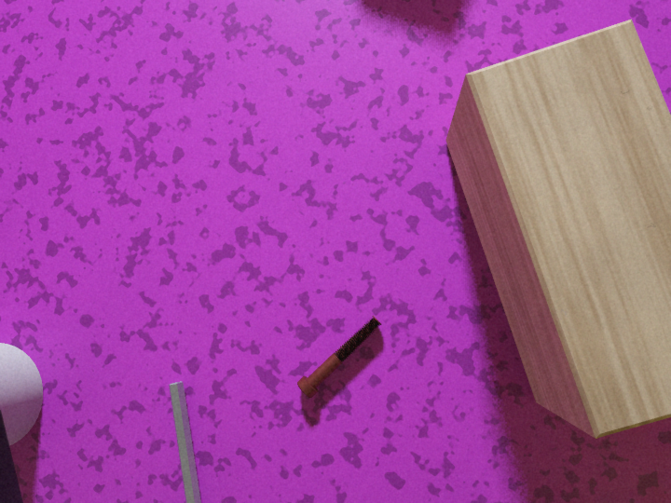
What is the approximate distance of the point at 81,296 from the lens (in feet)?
0.720

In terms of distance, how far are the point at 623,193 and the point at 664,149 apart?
0.051 ft

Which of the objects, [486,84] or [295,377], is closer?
[486,84]

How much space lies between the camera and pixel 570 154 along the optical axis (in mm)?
146

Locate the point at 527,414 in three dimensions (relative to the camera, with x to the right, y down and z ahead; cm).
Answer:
(6.8, 5.8, 19.8)

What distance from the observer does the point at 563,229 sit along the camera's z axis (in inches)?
5.68

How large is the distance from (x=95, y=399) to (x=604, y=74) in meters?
0.205

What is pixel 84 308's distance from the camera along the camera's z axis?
0.219m

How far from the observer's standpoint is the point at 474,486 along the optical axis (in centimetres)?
19.7

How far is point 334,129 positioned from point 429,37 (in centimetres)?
5.1

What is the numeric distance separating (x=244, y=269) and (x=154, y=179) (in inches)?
2.05

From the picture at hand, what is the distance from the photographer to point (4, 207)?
8.94 inches

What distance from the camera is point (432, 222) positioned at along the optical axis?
0.209 m

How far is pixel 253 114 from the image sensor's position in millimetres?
221

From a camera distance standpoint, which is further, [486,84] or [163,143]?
[163,143]

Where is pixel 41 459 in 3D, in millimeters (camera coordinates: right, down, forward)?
(-113, 80, 214)

